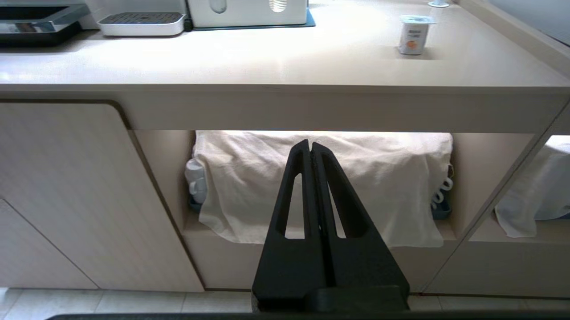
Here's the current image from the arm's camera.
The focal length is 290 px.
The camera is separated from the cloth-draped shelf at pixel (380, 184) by 804 millimeters.
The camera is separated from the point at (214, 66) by 551 millimeters.
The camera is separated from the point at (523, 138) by 596 millimeters.
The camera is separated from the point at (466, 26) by 702 millimeters.
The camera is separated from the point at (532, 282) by 1007 millimeters.
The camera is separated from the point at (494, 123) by 542 millimeters.
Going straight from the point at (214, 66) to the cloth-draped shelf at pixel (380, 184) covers 530 millimeters.
